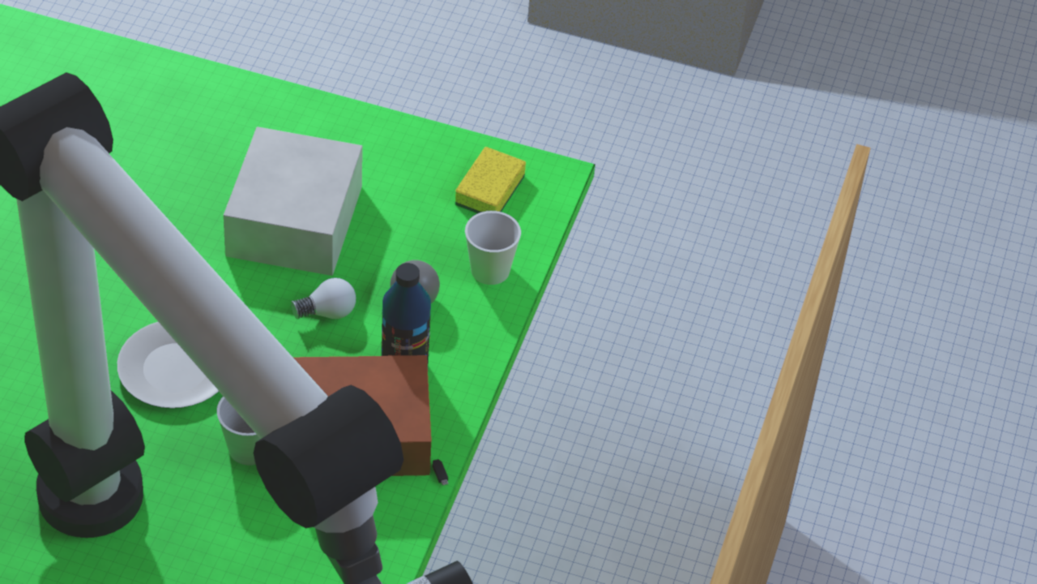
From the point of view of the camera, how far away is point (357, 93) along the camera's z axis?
461.4 cm

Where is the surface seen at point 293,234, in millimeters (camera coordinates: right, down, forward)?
(-300, -76, 3341)

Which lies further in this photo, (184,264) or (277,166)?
(277,166)

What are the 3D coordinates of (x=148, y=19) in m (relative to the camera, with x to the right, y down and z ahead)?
(-0.695, -0.511, 4.715)

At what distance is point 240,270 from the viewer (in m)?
3.386

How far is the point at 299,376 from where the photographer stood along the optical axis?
2455mm

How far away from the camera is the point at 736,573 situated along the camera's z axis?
299.9 cm

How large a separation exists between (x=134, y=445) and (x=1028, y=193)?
2.081 metres

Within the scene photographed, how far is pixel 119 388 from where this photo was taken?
3238mm

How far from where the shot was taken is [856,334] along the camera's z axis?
4.291 m

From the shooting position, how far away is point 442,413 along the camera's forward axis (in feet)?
10.635

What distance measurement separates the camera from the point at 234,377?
2458mm

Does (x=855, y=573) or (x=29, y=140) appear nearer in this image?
(x=29, y=140)

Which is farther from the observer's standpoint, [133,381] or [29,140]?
[133,381]

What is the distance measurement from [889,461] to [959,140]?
78.0 cm

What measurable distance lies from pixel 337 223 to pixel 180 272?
2.771 feet

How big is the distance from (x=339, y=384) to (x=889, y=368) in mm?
1370
